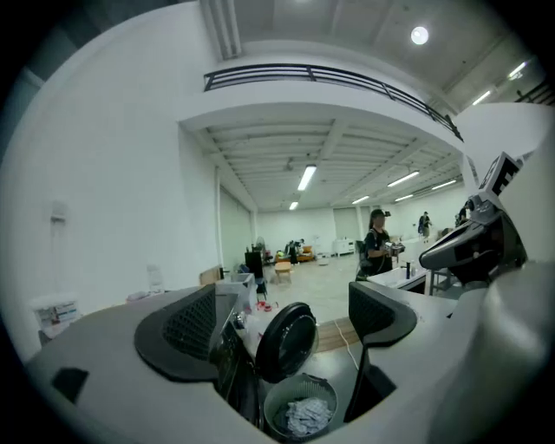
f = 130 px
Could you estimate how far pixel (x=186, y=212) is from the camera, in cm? 128.0 cm
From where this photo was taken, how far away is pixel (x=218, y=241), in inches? 79.6 in
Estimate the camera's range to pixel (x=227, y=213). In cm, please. 310.1 cm
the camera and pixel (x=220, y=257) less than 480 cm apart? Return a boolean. true
